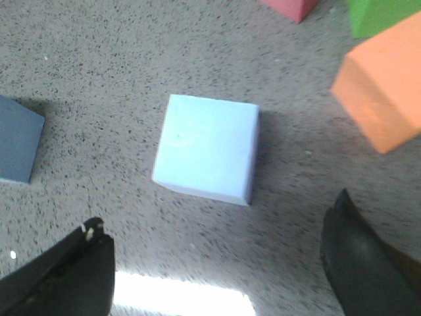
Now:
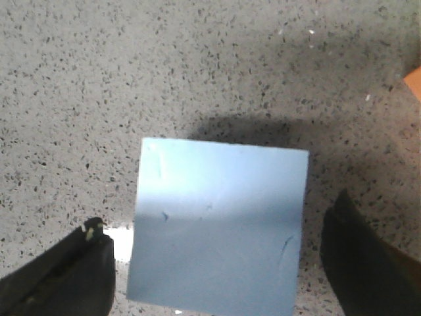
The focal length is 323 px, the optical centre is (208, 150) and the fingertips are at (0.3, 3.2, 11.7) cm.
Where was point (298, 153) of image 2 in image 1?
[251, 106]
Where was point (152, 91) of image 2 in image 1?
[176, 89]
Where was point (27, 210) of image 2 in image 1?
[85, 158]
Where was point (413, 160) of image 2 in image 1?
[336, 139]
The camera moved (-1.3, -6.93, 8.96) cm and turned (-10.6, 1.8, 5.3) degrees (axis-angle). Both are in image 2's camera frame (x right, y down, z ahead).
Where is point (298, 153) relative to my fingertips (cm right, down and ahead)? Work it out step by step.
Same point in image 1: (251, 106)
Lens distortion: small
Without the rotation = (251, 106) rotated by (10.6, -1.8, -5.3) degrees = (235, 40)
Disparity in y = 40 - 153 = -113 px
Pixels from centre = 40 - 150 = -110 px
Depth = (focal length * move down - pixels from centre * move ahead) / disparity = (323 * (-6.93) - (-110) * 8.96) / (-113) = (-2238.39 - (-985.6)) / (-113) = -1252.79 / (-113) = 11.1 cm
Right of the camera = (x - centre x) * depth / focal length = (298 - 208) * 11.1 / 323 = 3.1 cm
Down from the camera = (y - centre y) * depth / focal length = (153 - 150) * 11.1 / 323 = 0.1 cm
From the fingertips = (right, down, depth) - fingertips = (3.1, 0.1, 11.1) - (0.3, 3.2, 11.7) = (2.8, -3.1, -0.6) cm
Between the fingers? no
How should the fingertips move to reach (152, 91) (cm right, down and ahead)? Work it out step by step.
Same point in image 1: (176, 89)
Lens distortion: small
Without the rotation = (176, 89) rotated by (10.6, -1.8, -5.3) degrees = (155, 28)
Disparity in y = 28 - 91 = -63 px
Pixels from centre = 28 - 150 = -122 px
Depth = (focal length * move down - pixels from centre * move ahead) / disparity = (323 * (-6.93) - (-122) * 8.96) / (-63) = (-2238.39 - (-1093.12)) / (-63) = -1145.27 / (-63) = 18.2 cm
Right of the camera = (x - centre x) * depth / focal length = (152 - 208) * 18.2 / 323 = -3.2 cm
Down from the camera = (y - centre y) * depth / focal length = (91 - 150) * 18.2 / 323 = -3.3 cm
From the fingertips = (right, down, depth) - fingertips = (-3.2, -3.3, 18.2) - (0.3, 3.2, 11.7) = (-3.5, -6.5, 6.5) cm
Between the fingers? no
